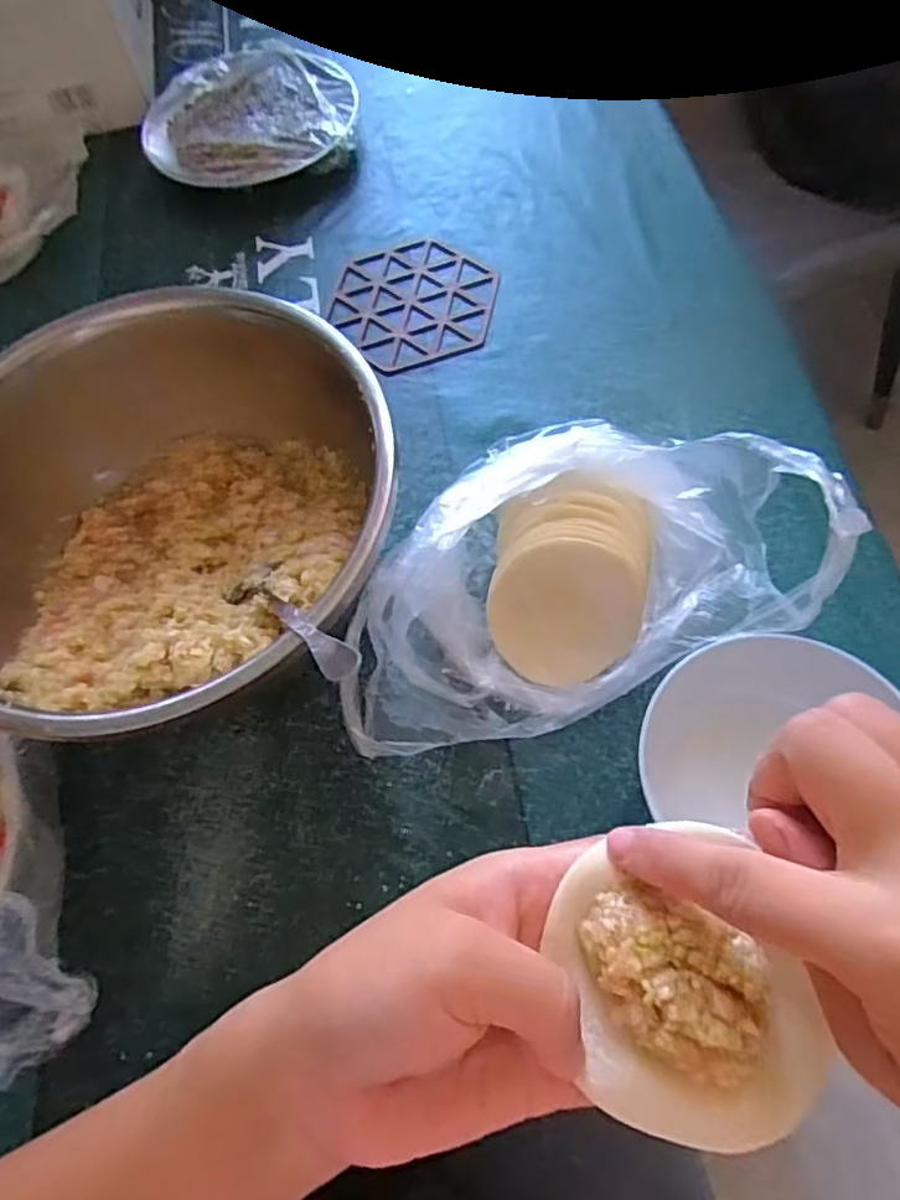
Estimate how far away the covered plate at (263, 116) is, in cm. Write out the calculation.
Opposite edges: (142, 146), (358, 90)
Real size: about 20.2 cm
Size in pixels = sqrt((358 - 142)^2 + (146 - 90)^2) = 223 px
Focal length: about 690 px
Depth = focal length * real size / size in pixels = 690 * 20.2 / 223 = 62.5 cm
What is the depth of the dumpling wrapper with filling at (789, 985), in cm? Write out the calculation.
Opposite edges: (648, 827), (768, 1145)
Real size: about 9.6 cm
Size in pixels = sqrt((768 - 648)^2 + (1145 - 827)^2) = 340 px
Depth = focal length * real size / size in pixels = 690 * 9.6 / 340 = 19.5 cm
